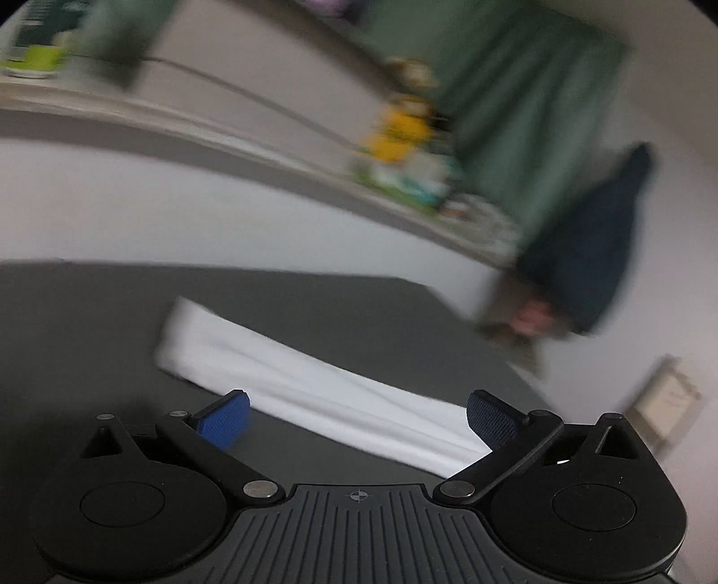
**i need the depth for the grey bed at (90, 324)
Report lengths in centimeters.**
The grey bed at (90, 324) appears at a camera distance of 19.4 centimeters.

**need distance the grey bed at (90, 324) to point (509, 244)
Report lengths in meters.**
The real-world distance between the grey bed at (90, 324) and point (509, 244) is approximately 1.581 meters.

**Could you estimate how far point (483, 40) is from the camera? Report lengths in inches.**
Point (483, 40) is at a depth of 51.5 inches.

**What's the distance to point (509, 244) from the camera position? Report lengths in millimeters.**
Point (509, 244) sits 1449 millimeters from the camera.

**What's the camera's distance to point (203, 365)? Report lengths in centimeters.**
Point (203, 365) sits 23.7 centimeters from the camera.

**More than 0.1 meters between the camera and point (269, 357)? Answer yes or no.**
Yes.

